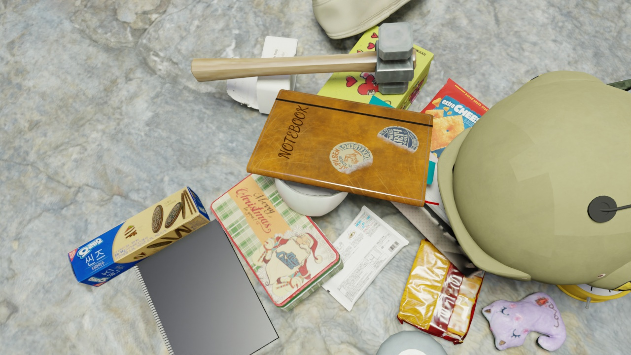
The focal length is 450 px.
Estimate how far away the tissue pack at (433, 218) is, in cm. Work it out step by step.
Endpoints: (430, 154), (477, 275)
Actual span ≈ 18.5 cm
Apparent span = √((477 - 430)² + (275 - 154)²) = 130 px
Distance from the camera = focal length · actual span / apparent span = 450 · 18.5 / 130 = 64.0 cm
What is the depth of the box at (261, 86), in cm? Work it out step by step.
Endpoints: (297, 39), (240, 103)
Actual span ≈ 14.2 cm
Apparent span = √((297 - 240)² + (103 - 39)²) = 86 px
Distance from the camera = focal length · actual span / apparent span = 450 · 14.2 / 86 = 74.3 cm
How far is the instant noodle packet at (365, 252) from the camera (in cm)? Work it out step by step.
Endpoints: (388, 224), (328, 293)
Actual span ≈ 13.5 cm
Apparent span = √((388 - 328)² + (293 - 224)²) = 91 px
Distance from the camera = focal length · actual span / apparent span = 450 · 13.5 / 91 = 66.8 cm
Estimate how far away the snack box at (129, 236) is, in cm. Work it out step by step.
Endpoints: (74, 274), (201, 202)
Actual span ≈ 22.6 cm
Apparent span = √((201 - 74)² + (274 - 202)²) = 146 px
Distance from the camera = focal length · actual span / apparent span = 450 · 22.6 / 146 = 69.7 cm
